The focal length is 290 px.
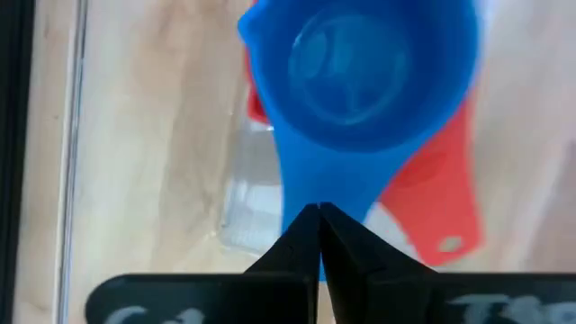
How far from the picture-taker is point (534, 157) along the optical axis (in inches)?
6.39

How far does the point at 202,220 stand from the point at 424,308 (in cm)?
16.8

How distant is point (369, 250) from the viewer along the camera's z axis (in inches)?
2.68

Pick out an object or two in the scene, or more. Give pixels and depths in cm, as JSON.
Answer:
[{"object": "blue cup", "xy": [360, 72], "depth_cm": 14.1}]

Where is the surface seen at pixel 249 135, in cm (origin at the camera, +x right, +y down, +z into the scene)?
(-2.5, -1.8, 17.5)

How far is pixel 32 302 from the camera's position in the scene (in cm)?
21.2

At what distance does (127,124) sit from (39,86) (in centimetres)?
6.3

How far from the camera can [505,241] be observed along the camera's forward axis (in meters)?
0.172

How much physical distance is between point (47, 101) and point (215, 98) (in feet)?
0.368

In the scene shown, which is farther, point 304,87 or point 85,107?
point 85,107

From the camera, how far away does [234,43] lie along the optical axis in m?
0.167

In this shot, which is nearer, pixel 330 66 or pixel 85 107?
pixel 330 66

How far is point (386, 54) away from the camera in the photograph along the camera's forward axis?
138 mm

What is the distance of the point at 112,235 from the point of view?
0.196m

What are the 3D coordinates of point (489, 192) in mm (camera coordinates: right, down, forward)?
(115, 16, 168)

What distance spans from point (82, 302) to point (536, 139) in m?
0.313

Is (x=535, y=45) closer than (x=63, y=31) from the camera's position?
Yes

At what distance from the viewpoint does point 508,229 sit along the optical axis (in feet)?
0.559
